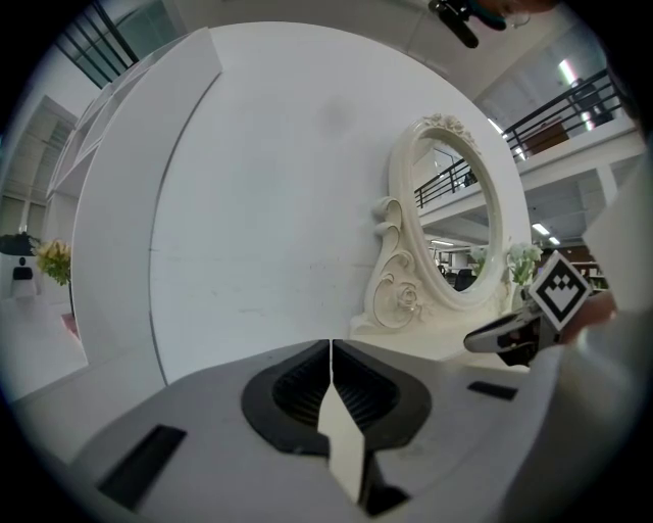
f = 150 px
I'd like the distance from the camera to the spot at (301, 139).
372 millimetres.

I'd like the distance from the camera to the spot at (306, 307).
368 millimetres.

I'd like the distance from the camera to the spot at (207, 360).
328 millimetres.

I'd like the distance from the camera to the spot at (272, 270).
361 millimetres.

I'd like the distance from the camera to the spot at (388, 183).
401 millimetres.

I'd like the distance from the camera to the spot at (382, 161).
400 millimetres.

